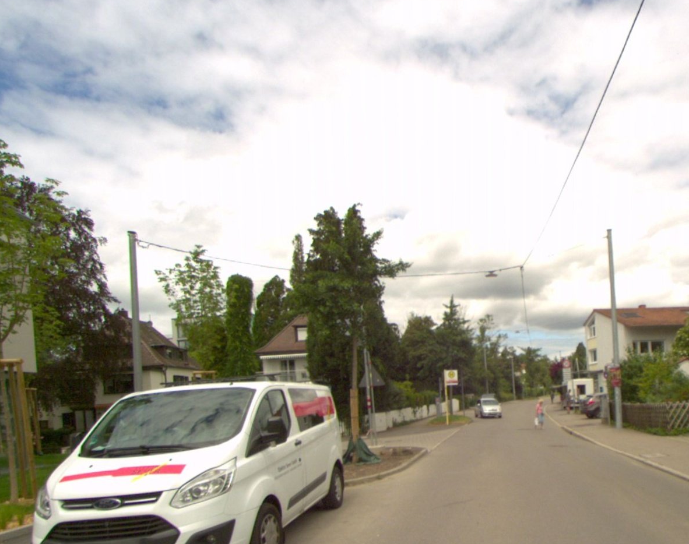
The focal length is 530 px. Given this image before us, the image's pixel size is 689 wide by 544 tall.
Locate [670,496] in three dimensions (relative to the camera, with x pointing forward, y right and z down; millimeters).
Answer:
(7352, 5356, 3578)

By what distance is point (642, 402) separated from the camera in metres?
20.1

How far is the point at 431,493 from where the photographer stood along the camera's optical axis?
8.90 meters

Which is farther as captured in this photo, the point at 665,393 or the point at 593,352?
the point at 593,352

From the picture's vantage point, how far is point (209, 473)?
16.2 ft

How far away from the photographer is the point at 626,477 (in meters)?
9.41

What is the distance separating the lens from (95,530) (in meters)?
4.52

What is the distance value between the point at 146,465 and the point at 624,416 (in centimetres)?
2107

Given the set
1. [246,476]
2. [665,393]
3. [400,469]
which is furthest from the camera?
[665,393]

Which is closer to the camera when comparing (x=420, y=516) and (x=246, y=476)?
(x=246, y=476)

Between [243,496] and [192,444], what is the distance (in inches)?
77.2

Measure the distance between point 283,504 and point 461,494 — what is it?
13.4 feet

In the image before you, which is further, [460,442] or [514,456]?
[460,442]

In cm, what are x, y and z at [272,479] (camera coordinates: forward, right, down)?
(564, -76, 217)

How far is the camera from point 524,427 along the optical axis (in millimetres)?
27607

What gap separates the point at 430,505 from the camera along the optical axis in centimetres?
791

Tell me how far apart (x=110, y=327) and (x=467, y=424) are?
26719mm

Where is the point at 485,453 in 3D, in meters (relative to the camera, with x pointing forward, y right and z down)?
(15.30, 4.27, 5.46)

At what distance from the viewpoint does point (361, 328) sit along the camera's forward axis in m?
13.2

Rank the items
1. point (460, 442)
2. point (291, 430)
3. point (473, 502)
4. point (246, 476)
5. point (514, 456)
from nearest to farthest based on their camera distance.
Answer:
point (246, 476) < point (291, 430) < point (473, 502) < point (514, 456) < point (460, 442)

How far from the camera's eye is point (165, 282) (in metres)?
17.4

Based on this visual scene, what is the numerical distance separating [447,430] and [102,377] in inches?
1020

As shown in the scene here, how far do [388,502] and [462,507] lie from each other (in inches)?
54.5
